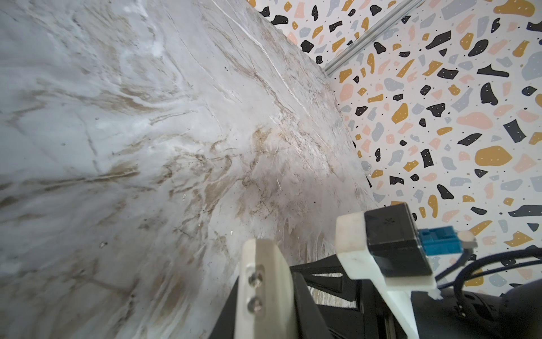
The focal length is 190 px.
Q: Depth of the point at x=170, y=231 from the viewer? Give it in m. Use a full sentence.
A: The camera sees the point at x=170, y=231 at a depth of 0.158 m.
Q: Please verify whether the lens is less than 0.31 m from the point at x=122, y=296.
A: Yep
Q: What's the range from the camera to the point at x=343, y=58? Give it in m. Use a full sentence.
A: Judging by eye, the point at x=343, y=58 is 0.719 m from the camera.
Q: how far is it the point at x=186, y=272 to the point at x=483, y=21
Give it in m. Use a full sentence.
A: The actual distance between the point at x=186, y=272 and the point at x=483, y=21 is close to 0.878 m.
